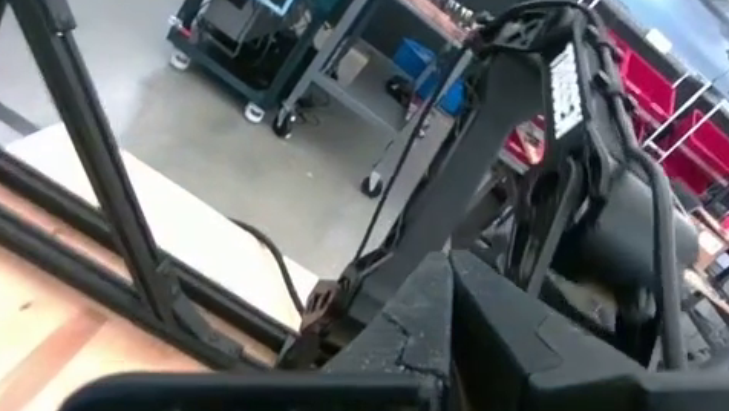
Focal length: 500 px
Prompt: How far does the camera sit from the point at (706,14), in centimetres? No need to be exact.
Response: 388

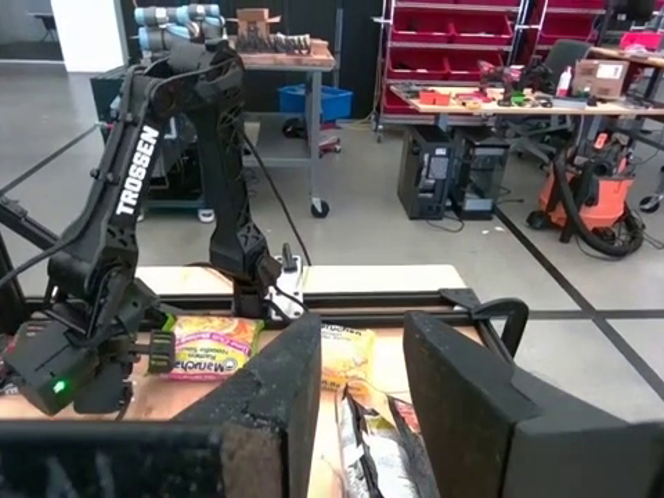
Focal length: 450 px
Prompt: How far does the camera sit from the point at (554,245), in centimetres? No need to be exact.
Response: 279

